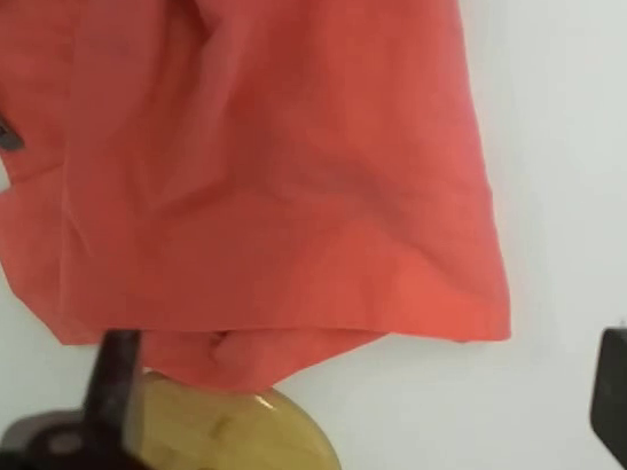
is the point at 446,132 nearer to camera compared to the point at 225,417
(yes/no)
yes
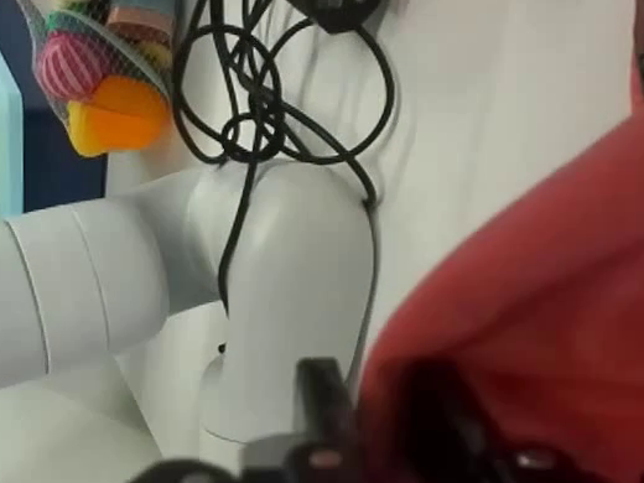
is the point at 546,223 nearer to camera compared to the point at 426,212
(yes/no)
yes
